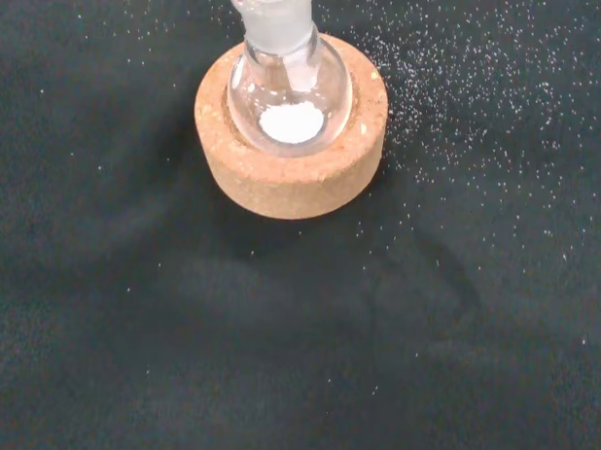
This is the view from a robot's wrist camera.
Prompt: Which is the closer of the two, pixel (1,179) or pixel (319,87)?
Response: Pixel (319,87).

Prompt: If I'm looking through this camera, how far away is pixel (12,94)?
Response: 28.4cm.

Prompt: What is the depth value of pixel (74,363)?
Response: 22.4cm.

